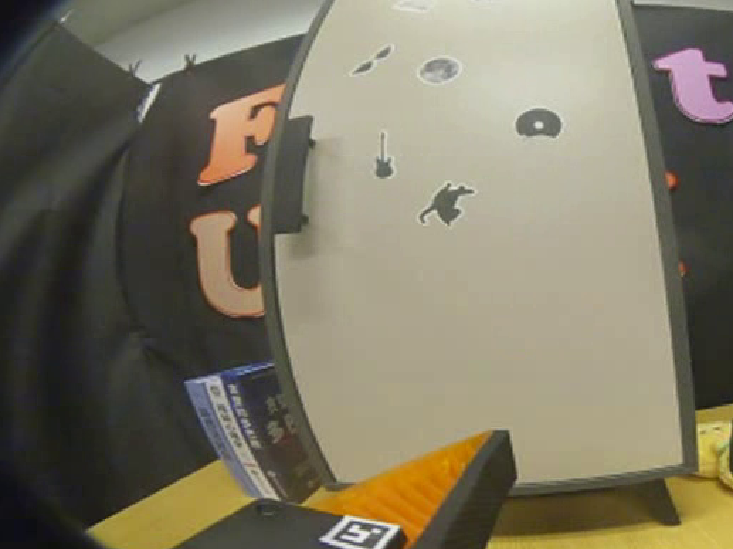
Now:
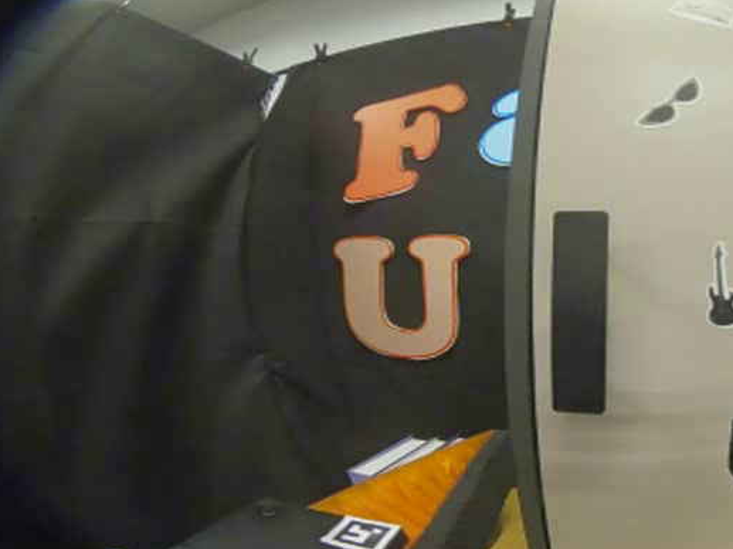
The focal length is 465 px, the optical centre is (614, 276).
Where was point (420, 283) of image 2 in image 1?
[256, 246]
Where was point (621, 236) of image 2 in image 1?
[324, 132]
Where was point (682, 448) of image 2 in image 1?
[363, 267]
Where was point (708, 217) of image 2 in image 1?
[380, 118]
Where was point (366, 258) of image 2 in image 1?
[215, 231]
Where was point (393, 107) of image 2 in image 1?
[241, 104]
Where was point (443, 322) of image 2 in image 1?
hidden
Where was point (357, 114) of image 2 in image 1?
[213, 112]
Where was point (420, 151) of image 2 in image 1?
[259, 138]
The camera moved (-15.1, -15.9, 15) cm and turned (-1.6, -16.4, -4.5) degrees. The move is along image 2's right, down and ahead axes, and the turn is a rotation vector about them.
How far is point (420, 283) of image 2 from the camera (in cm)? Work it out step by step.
In image 1: (256, 246)
Lens distortion: too large to triangulate
Estimated depth ≈ 80.5 cm
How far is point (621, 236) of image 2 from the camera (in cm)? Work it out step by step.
In image 1: (324, 132)
Lens distortion: too large to triangulate
Estimated depth ≈ 28.0 cm
